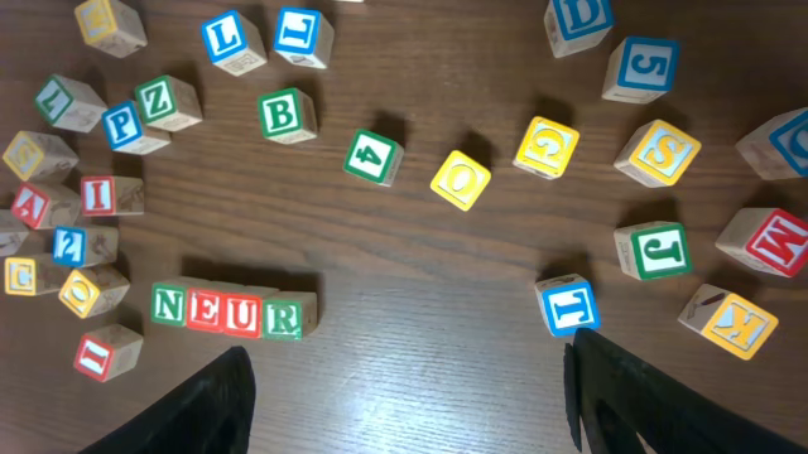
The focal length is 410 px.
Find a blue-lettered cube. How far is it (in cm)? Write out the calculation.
Position in the image: (304, 35)
Edge pixels: (277, 33), (333, 42)
Apparent span = √((333 - 277)² + (42 - 33)²) = 57 px
Physical span ≈ 3.9 cm
Distance = focal length × physical span / apparent span = 410 × 3.9 / 57 = 28.1 cm
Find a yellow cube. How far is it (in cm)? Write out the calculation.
Position in the image: (461, 180)
Edge pixels: (447, 200), (474, 160)
Apparent span = √((474 - 447)² + (200 - 160)²) = 48 px
Physical span ≈ 3.0 cm
Distance = focal length × physical span / apparent span = 410 × 3.0 / 48 = 25.6 cm
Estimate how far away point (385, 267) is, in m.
0.305
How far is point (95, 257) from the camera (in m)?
0.327
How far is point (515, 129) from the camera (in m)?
0.284
